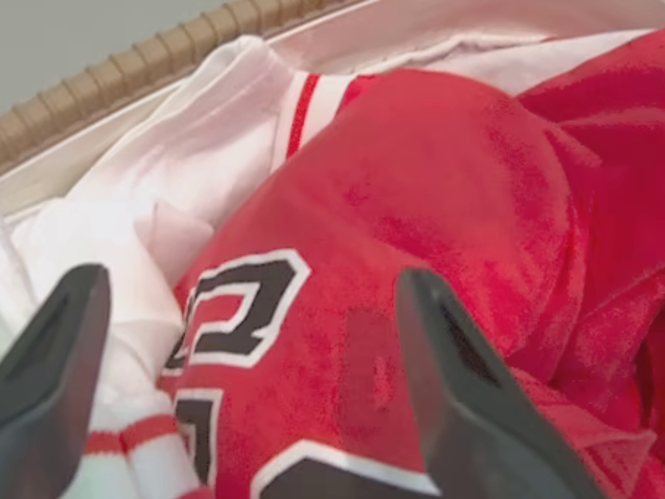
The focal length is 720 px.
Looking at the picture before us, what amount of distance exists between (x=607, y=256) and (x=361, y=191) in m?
0.07

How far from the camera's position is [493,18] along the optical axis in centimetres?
22.2

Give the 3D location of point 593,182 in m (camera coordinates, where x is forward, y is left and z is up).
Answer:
(0.174, -0.059, 0.015)

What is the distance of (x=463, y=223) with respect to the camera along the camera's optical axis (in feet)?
0.47

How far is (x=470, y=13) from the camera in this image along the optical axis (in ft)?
0.72

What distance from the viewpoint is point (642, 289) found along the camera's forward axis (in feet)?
0.57

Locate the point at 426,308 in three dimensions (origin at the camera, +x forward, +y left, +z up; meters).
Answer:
(0.102, -0.013, -0.008)

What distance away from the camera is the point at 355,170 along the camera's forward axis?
14.5cm

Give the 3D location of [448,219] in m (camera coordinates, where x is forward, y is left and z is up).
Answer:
(0.142, -0.022, 0.006)

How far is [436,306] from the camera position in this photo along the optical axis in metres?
0.10

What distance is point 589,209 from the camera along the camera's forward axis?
0.17 metres

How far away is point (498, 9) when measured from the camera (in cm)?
22.1

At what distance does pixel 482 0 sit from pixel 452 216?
102 mm

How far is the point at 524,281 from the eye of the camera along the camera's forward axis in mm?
143

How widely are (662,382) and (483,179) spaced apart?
117 millimetres
